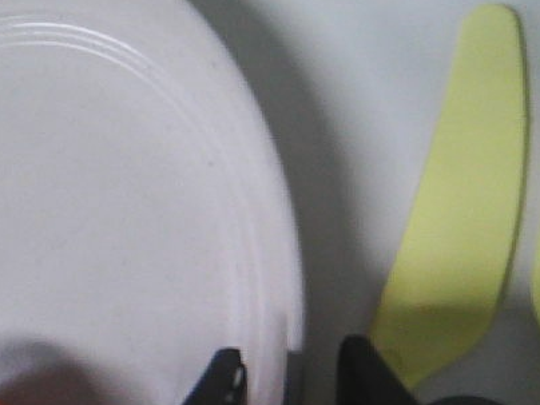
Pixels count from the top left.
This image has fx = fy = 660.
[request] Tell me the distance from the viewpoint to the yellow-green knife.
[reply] 0.134 m
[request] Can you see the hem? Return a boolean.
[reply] false
